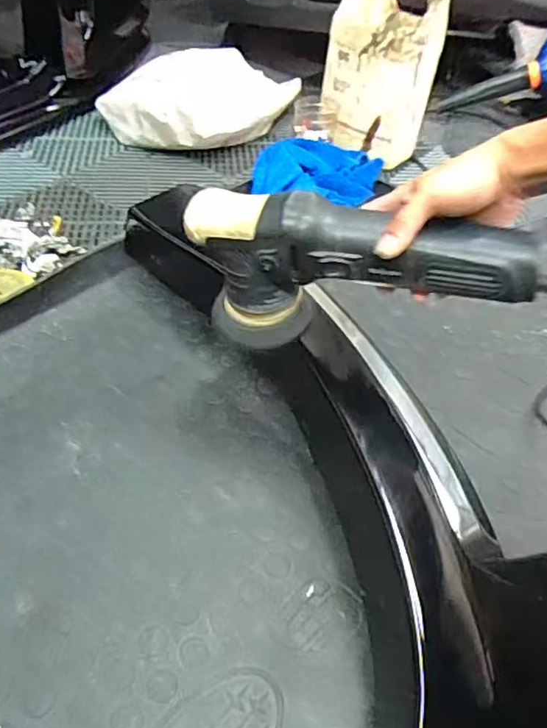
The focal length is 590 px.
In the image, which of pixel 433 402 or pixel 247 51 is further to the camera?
pixel 247 51

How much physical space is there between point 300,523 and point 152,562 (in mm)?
146

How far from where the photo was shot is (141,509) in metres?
0.56

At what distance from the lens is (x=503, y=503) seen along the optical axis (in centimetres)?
61.3

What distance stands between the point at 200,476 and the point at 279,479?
81 mm

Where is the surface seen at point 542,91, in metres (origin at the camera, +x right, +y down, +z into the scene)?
(0.528, -0.536, 1.175)

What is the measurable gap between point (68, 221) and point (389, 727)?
77.3cm

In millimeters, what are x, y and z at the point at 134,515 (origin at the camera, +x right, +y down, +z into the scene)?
(-134, 146, 560)

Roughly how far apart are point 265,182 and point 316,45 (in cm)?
59.5

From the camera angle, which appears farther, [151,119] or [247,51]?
[247,51]

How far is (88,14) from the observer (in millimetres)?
1133

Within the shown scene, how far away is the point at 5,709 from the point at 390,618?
0.33 meters

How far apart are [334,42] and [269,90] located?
0.804 ft

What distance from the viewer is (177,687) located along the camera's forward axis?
0.46 meters

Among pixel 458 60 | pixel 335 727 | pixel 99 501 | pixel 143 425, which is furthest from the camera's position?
pixel 458 60

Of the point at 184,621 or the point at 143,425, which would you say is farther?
the point at 143,425

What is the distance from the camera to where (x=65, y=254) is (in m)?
0.82

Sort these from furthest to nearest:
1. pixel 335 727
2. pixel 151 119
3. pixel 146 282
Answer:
pixel 151 119
pixel 146 282
pixel 335 727

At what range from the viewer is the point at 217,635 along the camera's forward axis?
49.2 cm

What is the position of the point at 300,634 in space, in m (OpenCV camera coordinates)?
(0.023, 0.231, 0.499)

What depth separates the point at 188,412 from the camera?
0.65 m

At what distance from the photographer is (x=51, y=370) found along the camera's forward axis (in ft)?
2.21

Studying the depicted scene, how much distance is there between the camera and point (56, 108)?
107.3 cm
